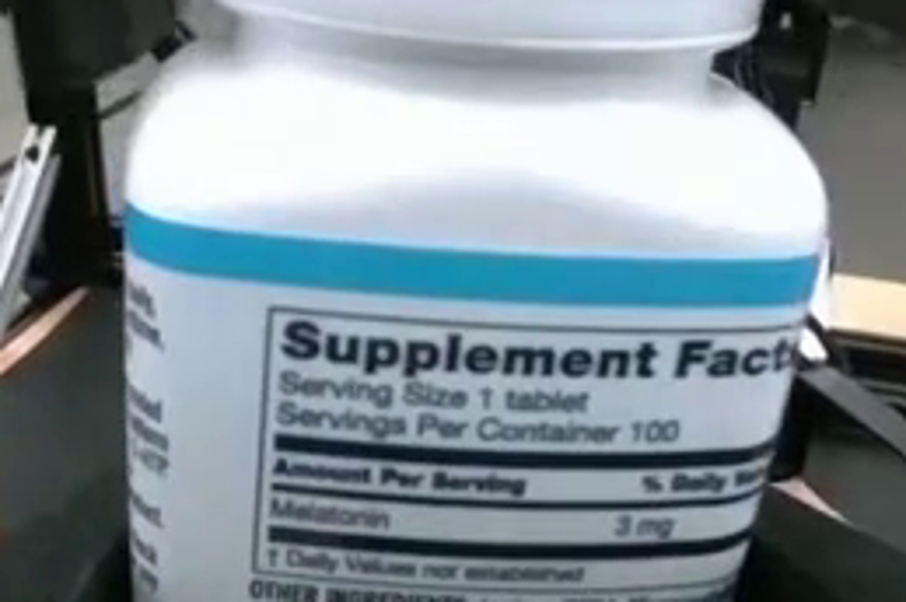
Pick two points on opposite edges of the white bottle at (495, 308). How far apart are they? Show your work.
Actual size ≈ 4.5 cm
Edge pixels: (128, 299), (803, 316)
Apparent size = √((803 - 128)² + (316 - 299)²) = 675 px
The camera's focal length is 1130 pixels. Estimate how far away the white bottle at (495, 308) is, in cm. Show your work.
Distance = focal length · actual size / apparent size = 1130 · 4.5 / 675 = 7.5 cm
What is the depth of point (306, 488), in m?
0.08
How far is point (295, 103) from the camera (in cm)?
7.3
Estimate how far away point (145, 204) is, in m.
0.07
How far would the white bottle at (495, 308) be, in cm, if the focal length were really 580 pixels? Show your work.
Distance = focal length · actual size / apparent size = 580 · 4.5 / 675 = 3.9 cm
